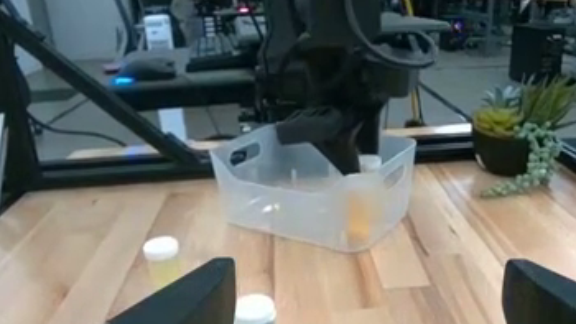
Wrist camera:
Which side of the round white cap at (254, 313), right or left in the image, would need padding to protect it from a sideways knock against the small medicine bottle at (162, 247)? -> left
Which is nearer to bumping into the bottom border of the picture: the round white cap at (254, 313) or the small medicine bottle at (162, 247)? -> the round white cap
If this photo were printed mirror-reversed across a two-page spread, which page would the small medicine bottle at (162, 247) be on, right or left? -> right
